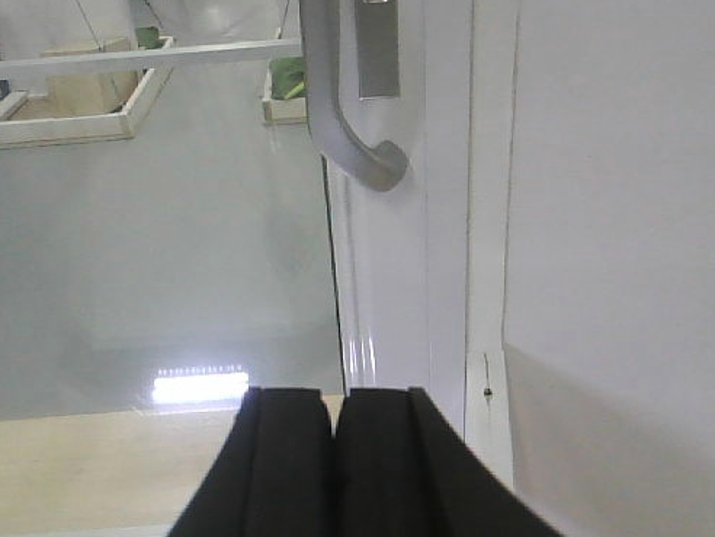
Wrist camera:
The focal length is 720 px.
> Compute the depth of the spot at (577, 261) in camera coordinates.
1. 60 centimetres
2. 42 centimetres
1
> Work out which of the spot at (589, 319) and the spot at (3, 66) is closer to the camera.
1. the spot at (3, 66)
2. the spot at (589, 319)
1
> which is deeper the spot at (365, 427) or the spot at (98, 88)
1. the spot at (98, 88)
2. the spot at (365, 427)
1
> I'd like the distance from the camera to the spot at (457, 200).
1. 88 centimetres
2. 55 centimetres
2
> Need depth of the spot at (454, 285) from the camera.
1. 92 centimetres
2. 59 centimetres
2
